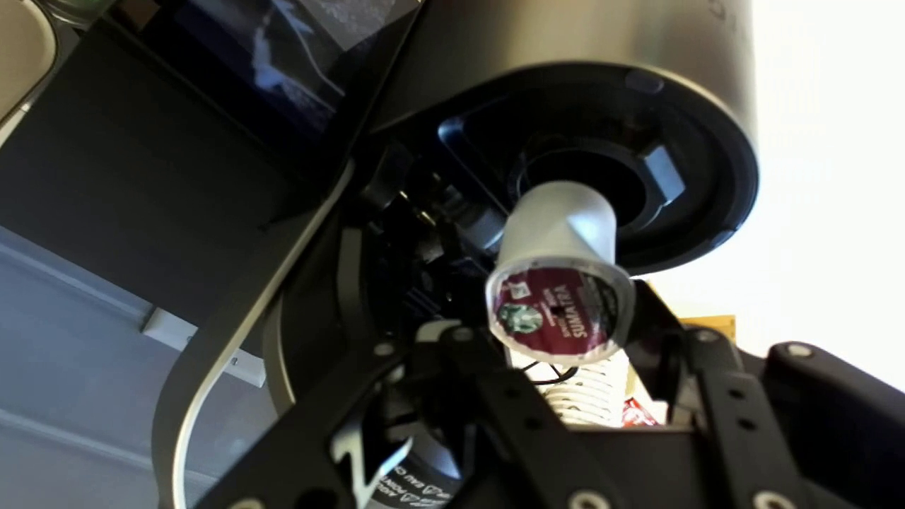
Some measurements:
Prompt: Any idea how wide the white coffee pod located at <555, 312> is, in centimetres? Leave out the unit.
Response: 4.3

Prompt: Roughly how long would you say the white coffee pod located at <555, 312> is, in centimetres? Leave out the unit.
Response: 6.0

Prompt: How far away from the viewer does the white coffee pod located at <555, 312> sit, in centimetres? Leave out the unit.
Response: 16.2

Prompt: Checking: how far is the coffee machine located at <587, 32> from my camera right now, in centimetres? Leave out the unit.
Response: 15.5

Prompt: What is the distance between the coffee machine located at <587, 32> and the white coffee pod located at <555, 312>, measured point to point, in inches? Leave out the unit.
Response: 3.3

